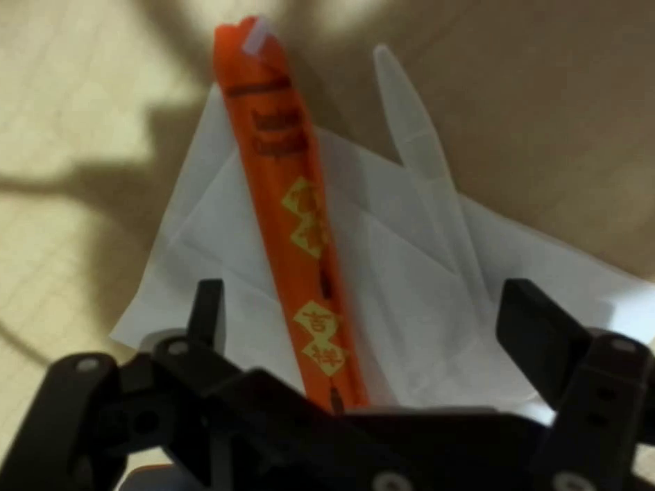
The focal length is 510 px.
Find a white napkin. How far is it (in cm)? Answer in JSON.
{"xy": [435, 363], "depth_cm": 18.9}
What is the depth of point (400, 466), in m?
0.073
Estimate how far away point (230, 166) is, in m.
0.154
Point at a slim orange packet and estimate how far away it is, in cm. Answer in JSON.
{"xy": [271, 123], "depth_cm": 13.8}
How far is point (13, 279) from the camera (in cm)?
18.0
